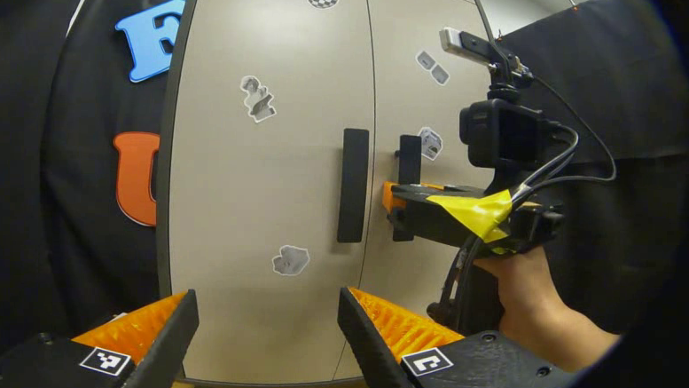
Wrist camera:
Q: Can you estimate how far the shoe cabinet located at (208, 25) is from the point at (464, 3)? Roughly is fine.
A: ~45 cm
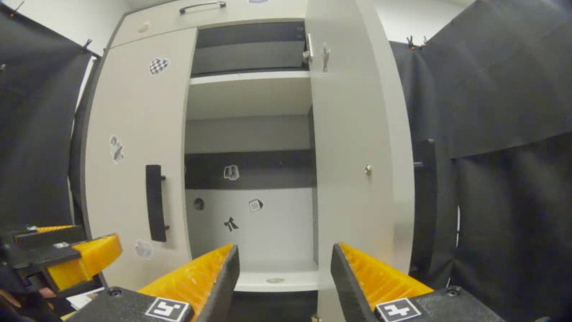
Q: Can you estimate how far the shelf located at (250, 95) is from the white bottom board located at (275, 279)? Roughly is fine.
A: ~46 cm
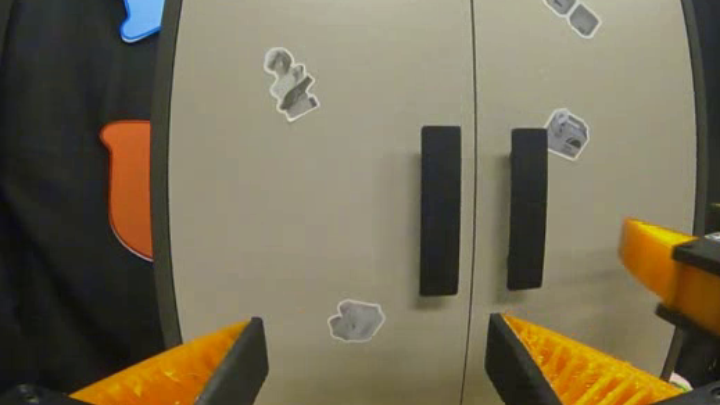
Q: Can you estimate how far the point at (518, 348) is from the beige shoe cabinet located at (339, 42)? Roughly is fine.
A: ~29 cm
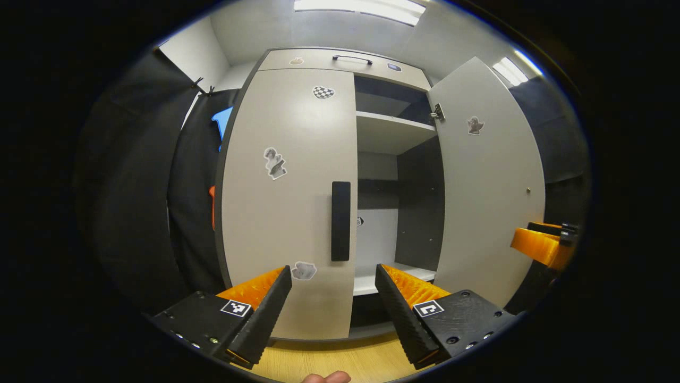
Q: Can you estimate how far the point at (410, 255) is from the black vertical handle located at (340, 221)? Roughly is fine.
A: ~42 cm
